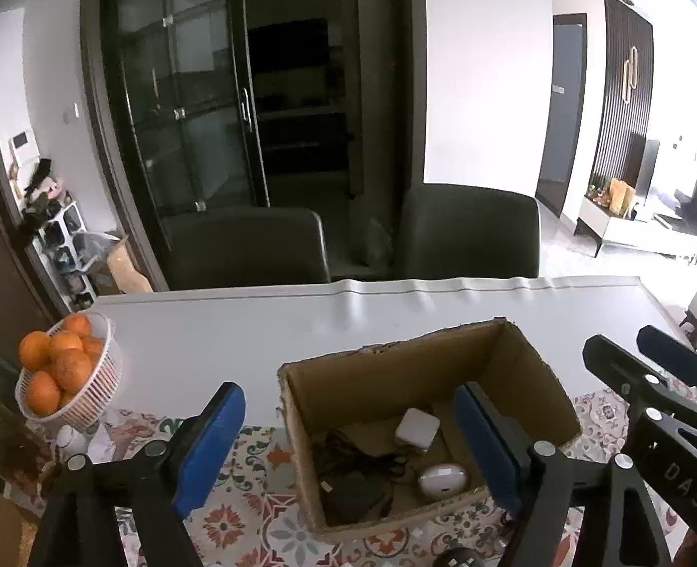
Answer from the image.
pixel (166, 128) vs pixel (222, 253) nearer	Pixel (222, 253)
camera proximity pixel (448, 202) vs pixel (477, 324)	Pixel (477, 324)
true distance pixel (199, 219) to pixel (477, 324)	59.6cm
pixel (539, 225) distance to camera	69.1cm
